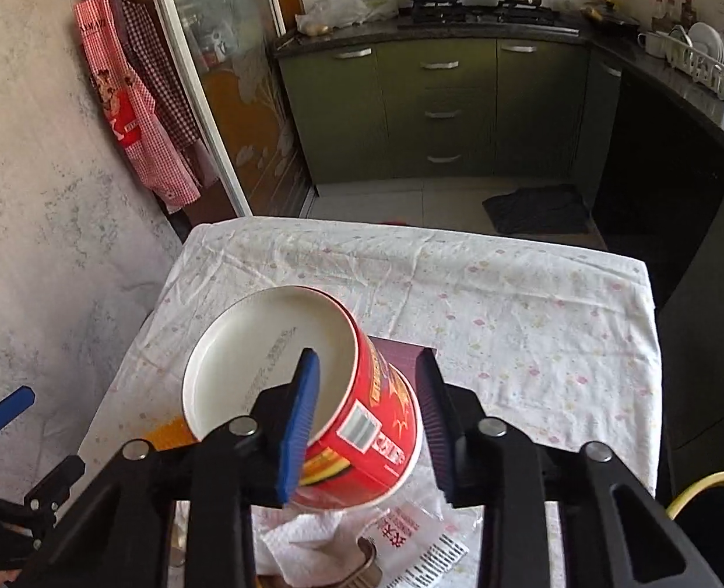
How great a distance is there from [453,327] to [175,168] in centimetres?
96.9

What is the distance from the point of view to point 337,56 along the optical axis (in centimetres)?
116.5

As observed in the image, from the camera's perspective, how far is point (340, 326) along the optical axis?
0.580 ft

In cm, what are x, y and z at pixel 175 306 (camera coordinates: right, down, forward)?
(-24.7, 2.0, 43.1)

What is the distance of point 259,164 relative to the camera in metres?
1.193

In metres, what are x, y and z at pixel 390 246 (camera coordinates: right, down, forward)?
(0.032, -0.053, 0.402)

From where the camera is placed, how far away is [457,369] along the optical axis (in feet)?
1.050

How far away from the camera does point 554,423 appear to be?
0.878 ft

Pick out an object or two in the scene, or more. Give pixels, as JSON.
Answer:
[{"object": "bin", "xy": [719, 525]}]

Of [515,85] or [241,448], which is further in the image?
[515,85]

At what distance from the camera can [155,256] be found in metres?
1.059

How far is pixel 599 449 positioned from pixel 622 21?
173.5cm

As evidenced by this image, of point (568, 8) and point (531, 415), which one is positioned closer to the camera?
point (531, 415)

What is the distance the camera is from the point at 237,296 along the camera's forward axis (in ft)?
1.399

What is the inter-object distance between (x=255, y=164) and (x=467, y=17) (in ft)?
3.423

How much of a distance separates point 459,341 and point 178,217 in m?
1.215

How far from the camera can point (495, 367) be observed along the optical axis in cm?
31.4

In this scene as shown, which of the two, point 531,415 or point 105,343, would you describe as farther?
point 105,343
